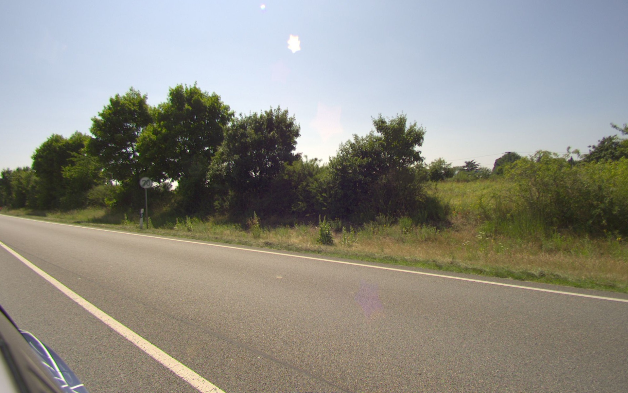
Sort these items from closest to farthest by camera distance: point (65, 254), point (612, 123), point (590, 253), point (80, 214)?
point (590, 253) → point (65, 254) → point (612, 123) → point (80, 214)

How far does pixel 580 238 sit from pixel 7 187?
9494cm

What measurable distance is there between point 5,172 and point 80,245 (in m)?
84.7

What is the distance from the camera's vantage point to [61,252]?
9.78 metres

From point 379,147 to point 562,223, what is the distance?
7.14 meters

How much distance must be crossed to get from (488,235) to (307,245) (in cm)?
548

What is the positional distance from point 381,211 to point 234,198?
9.57m

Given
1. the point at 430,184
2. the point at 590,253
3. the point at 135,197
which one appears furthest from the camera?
the point at 135,197

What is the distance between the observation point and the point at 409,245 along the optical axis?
365 inches

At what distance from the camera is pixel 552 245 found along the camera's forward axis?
8.43 m

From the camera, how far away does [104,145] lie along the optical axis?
89.3 feet

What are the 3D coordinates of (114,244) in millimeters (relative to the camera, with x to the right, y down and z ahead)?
(-6975, 1694, 11694)

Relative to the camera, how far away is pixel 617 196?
9.02 m

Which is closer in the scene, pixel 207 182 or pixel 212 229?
pixel 212 229

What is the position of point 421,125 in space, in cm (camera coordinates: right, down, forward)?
(499, -303, 1455)

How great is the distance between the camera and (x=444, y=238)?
34.4 ft

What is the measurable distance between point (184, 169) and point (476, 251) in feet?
65.2

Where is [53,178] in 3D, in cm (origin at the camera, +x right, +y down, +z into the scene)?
(-3310, -211, 4217)

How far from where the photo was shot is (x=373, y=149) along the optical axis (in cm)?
1459

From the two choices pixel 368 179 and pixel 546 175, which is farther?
pixel 368 179

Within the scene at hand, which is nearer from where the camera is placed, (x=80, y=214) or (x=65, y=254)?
(x=65, y=254)

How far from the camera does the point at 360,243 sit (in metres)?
10.5

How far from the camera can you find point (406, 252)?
355 inches
